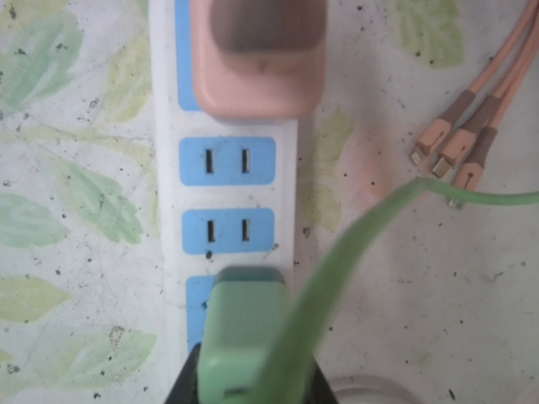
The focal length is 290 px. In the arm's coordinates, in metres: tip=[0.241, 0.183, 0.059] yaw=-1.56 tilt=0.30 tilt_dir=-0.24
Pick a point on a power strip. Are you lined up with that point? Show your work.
Power strip: at (225, 164)
Spot straight below the gripper: (239, 284)
Offset right in the picture ~ -0.006 m
Offset up in the picture ~ 0.057 m
Picture right, in the arm's axes = (cos(yaw), sin(yaw)) = (cos(-1.56), sin(-1.56)) = (0.011, -1.000)
Picture up, in the arm's axes = (-sin(yaw), cos(yaw)) = (1.000, 0.011)
Move = offset right * picture right + offset up * picture up = -0.006 * (0.011, -1.000) + 0.057 * (1.000, 0.011) = (0.057, 0.007) m
Target = tip + move = (0.241, 0.183) + (0.057, 0.007) = (0.298, 0.190) m
Length of the move = sqrt(0.057**2 + 0.007**2) = 0.057 m
Lined up (within 0.02 m)? 0.057 >= 0.02, so no
